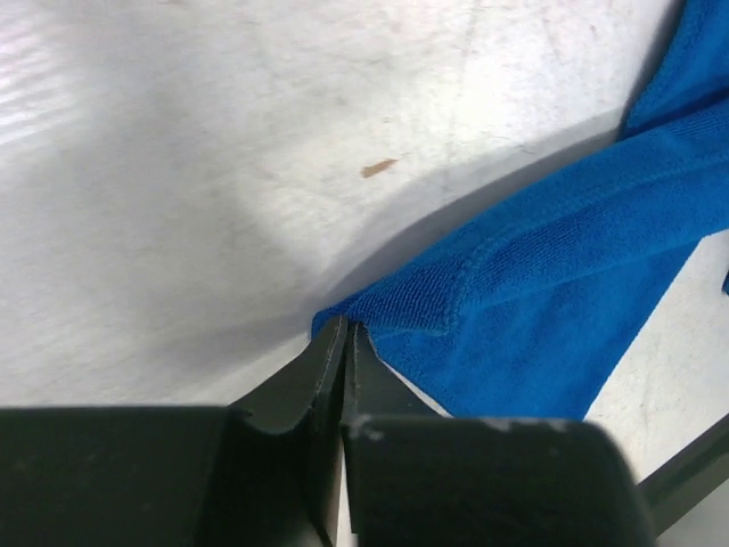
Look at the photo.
Q1. What's the straight-line gap from fingertip to the blue cloth near <513, 319>, in centimetres? Number only.
A1. 8.8

